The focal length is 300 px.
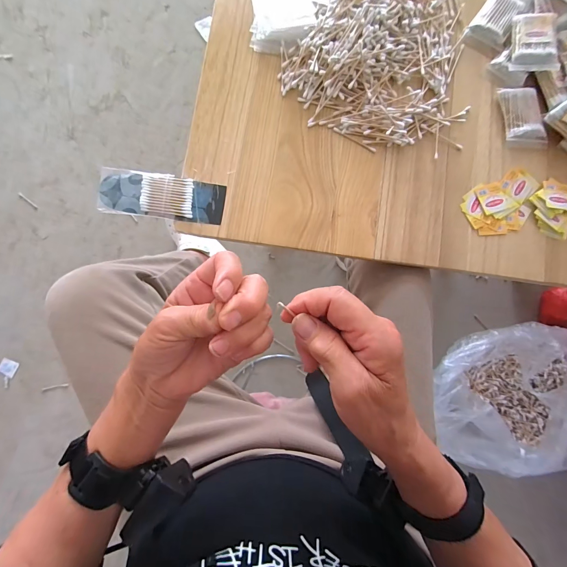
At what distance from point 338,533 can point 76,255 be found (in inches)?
39.98

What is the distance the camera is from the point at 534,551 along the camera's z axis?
93.3 cm

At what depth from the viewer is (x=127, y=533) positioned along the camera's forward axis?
0.257 m

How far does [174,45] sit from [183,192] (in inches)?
35.92

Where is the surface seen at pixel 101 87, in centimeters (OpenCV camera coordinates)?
(-59.8, -64.2, 99.9)

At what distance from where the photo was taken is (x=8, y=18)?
39.93 inches

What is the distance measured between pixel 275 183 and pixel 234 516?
1.344 feet

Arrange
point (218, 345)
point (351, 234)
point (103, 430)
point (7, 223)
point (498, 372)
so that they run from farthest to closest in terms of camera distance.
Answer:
point (7, 223) → point (498, 372) → point (351, 234) → point (103, 430) → point (218, 345)

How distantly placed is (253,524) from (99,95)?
1.241 meters

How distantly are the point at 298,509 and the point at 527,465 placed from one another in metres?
0.751

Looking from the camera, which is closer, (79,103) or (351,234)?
(351,234)

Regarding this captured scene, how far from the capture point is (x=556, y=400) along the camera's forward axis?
75.2 centimetres

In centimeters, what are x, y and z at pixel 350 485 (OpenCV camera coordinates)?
(6.0, 18.0, 27.3)

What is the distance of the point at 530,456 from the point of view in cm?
73.8

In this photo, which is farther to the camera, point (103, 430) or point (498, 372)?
point (498, 372)

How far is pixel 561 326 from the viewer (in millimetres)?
873

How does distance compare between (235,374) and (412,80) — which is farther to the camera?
(235,374)

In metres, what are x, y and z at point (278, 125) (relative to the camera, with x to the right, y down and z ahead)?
(-0.008, -0.240, 0.461)

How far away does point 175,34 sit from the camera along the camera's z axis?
40.41 inches

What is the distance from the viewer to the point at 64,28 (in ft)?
3.311

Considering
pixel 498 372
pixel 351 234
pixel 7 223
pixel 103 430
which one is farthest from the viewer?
pixel 7 223

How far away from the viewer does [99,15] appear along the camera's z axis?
1021 mm

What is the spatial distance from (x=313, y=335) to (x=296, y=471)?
202 millimetres
